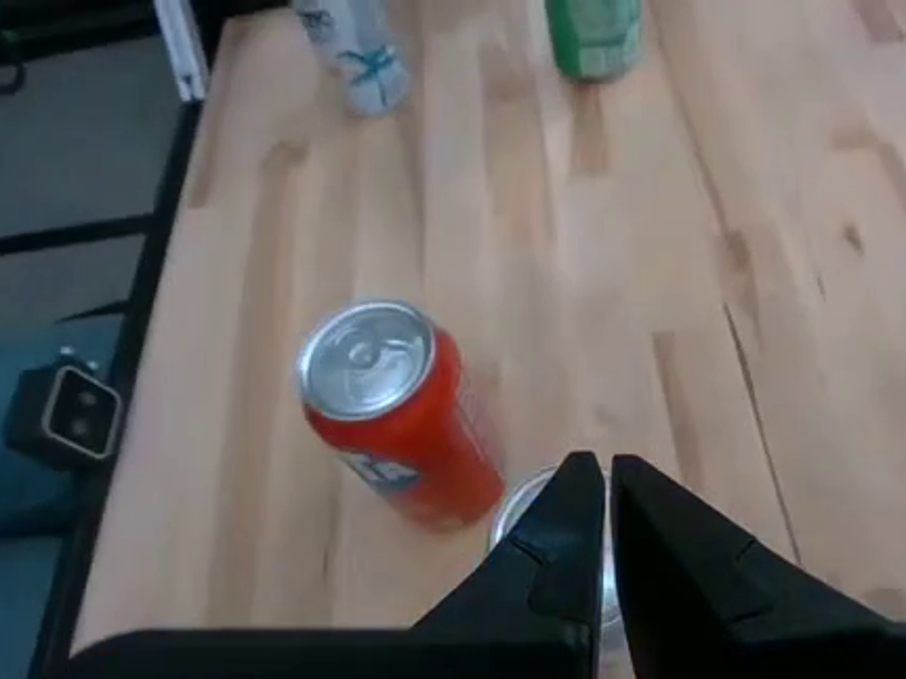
Input: Using clock directions with 12 straight ahead, is the green soda can at (606, 55) nearer 9 o'clock or 3 o'clock for someone behind the camera facing the same way?
Output: 3 o'clock
Input: If an ultrasonic sensor beside the lens pinged both, which echo would return last: the green soda can at (606, 55) or the red can at (396, 413)?
Output: the green soda can
Input: If I add a logo on one half, which half makes it overlap the green soda can at (606, 55), right or left?
Output: right
